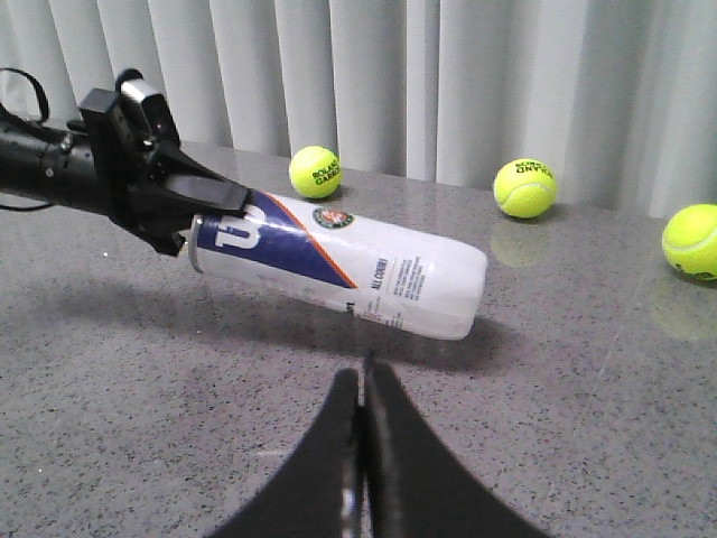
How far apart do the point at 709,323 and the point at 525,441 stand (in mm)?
209

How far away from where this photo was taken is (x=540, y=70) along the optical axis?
639mm

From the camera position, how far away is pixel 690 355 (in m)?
0.407

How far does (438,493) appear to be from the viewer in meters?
0.069

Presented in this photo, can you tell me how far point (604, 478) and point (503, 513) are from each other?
29.7 centimetres

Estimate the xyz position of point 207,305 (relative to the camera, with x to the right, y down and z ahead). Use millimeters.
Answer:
(-135, 45, 507)

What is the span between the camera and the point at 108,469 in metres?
0.343

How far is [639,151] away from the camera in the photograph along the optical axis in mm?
637

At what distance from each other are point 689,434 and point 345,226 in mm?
253

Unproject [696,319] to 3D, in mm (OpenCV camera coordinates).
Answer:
(274, 51, 447)

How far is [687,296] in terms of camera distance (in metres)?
0.477

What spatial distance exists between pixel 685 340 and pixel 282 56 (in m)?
0.640

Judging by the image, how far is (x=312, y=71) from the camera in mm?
809

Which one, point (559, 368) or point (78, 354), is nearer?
point (559, 368)

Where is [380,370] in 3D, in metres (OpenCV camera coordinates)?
(0.005, 0.023, 0.112)

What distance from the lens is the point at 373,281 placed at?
0.371 meters

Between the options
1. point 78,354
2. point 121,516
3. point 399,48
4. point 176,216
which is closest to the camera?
point 121,516

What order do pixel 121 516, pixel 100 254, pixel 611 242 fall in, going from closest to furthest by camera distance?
1. pixel 121 516
2. pixel 611 242
3. pixel 100 254

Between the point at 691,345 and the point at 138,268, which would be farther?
the point at 138,268

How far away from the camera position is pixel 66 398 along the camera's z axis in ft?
1.325

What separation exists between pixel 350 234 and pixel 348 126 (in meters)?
0.466

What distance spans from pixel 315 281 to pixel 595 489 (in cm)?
20.8

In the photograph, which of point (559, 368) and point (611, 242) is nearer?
point (559, 368)
